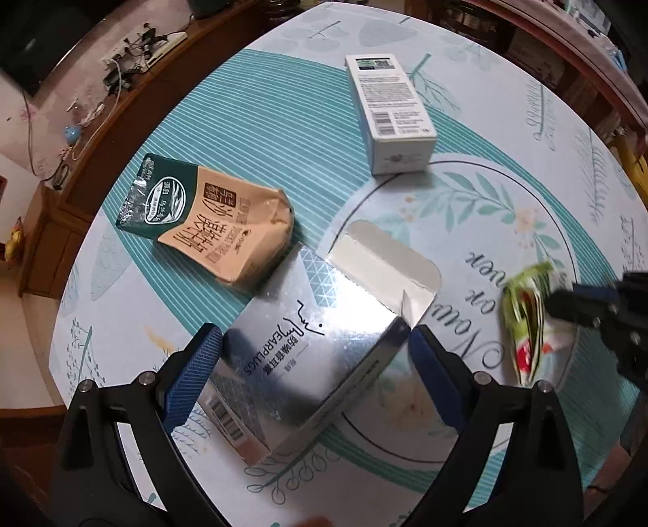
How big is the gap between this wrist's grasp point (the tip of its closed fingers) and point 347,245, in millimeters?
47

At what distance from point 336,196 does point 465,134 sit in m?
0.120

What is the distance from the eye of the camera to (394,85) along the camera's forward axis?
128 mm

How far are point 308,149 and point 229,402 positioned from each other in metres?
0.168

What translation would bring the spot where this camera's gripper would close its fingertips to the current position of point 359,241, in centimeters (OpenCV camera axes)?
(2.5, -4.4, 1.4)

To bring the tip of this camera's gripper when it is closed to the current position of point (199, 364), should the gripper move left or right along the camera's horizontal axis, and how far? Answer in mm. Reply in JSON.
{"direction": "left", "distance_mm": 50}

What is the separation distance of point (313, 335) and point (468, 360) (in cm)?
9.4

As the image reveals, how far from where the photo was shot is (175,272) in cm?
15.8

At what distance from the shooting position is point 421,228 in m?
0.141

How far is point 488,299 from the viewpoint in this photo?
124 mm

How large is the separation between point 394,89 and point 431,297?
0.427 ft

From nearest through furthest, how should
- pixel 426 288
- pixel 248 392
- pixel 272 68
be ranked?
pixel 248 392 < pixel 426 288 < pixel 272 68

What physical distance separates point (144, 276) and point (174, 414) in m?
0.138

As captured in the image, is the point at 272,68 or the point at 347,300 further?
the point at 272,68

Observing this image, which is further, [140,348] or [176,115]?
[176,115]

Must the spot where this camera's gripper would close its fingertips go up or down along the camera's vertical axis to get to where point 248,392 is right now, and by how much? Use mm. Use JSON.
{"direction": "down", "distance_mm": 33}

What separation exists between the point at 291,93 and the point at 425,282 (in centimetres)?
19.0

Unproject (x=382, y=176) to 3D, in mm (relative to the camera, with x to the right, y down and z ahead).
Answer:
(42, -52, 153)

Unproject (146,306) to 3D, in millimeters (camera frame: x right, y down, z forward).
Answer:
(-132, 38, 156)

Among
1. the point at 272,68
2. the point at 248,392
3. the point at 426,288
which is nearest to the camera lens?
the point at 248,392

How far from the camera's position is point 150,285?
0.523 feet

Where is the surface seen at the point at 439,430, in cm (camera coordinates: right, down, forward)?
(7.2, 10.3, 10.8)

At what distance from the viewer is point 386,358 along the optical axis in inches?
4.61

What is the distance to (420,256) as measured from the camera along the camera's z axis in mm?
137

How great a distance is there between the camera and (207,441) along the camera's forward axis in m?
0.124

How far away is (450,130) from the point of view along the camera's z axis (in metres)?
0.157
